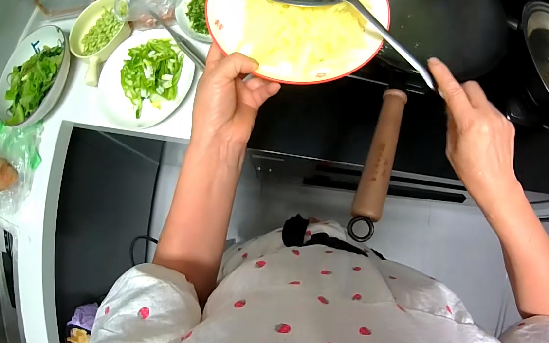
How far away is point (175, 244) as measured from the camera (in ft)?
0.916

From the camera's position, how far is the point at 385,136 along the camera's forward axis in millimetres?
301

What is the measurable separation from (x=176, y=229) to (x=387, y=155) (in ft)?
0.740

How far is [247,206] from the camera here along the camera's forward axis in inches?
46.94

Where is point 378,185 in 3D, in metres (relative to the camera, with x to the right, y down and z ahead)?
(0.103, 0.015, 0.287)

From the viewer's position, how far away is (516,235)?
8.40 inches

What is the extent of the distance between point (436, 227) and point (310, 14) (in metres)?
1.300

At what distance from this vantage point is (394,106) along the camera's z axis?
315 millimetres

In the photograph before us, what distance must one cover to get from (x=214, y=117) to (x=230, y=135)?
2.3 cm

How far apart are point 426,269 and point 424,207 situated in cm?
30.3

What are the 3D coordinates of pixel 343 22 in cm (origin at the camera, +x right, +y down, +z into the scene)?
(6.6, -15.5, 27.8)

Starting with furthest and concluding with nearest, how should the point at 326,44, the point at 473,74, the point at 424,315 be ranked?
the point at 473,74 > the point at 326,44 > the point at 424,315

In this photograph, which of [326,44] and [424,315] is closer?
[424,315]

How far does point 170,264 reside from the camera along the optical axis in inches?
10.99

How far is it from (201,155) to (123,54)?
1.304ft

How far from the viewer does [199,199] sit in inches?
10.94

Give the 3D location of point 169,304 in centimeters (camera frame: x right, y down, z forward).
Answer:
(-8.6, 10.2, 20.8)

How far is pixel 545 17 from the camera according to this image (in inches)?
15.24

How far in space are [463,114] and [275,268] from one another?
0.719ft

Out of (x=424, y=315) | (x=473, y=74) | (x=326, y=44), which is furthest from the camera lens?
(x=473, y=74)

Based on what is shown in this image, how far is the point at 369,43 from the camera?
290mm

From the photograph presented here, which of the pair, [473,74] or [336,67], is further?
[473,74]
